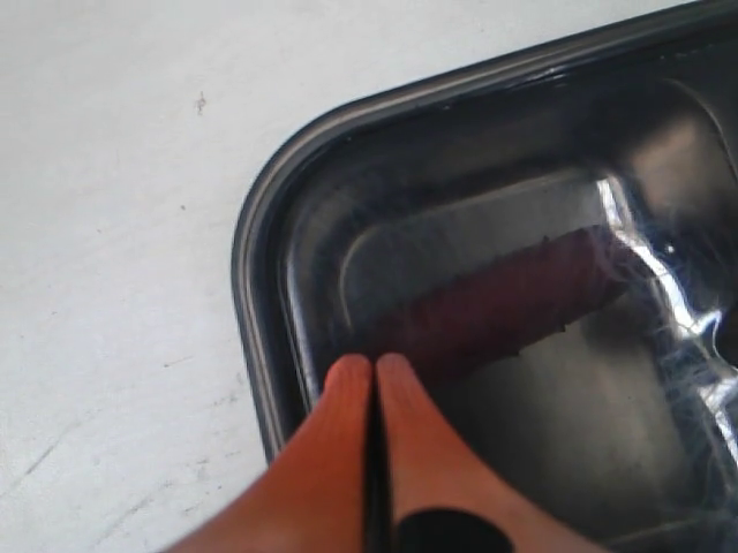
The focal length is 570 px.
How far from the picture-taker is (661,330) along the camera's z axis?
6.34 inches

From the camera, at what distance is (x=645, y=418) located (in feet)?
0.522

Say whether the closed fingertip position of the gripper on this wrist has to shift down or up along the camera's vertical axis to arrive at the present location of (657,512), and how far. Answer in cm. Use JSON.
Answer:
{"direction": "down", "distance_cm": 3.9}

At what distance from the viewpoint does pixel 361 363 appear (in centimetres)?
11.1

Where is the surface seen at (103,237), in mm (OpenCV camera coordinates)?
(-85, -4, 183)

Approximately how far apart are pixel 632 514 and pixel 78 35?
0.224 meters

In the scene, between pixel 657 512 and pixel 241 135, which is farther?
pixel 241 135

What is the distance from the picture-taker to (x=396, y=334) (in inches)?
6.42

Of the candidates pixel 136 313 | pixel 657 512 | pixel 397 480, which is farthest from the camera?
pixel 136 313

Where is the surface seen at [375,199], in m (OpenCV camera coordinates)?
(0.002, -0.015, 0.169)

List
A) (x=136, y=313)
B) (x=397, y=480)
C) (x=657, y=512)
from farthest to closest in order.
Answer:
(x=136, y=313) > (x=657, y=512) > (x=397, y=480)

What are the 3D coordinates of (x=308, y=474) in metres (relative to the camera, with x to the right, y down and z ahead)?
(-0.008, 0.029, 0.075)

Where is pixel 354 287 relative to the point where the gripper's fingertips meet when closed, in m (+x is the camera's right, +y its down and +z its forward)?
(-0.006, -0.021, 0.047)

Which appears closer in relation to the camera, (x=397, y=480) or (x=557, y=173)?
(x=397, y=480)

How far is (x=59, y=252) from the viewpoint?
183 millimetres

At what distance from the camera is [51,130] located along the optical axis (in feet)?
0.616

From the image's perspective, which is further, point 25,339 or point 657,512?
point 25,339

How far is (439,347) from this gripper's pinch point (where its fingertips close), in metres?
0.046

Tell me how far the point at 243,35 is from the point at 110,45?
0.045m

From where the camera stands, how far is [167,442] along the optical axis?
17.5 cm

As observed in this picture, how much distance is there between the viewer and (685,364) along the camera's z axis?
159 mm

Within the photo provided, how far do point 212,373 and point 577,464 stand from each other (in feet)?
0.359

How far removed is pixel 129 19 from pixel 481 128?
122mm

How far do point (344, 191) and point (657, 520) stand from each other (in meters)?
0.126

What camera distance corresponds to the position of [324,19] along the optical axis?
0.617 feet

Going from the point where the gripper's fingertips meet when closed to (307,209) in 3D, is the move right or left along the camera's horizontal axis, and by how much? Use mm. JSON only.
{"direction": "left", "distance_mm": 20}

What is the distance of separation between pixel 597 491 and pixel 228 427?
10.8cm
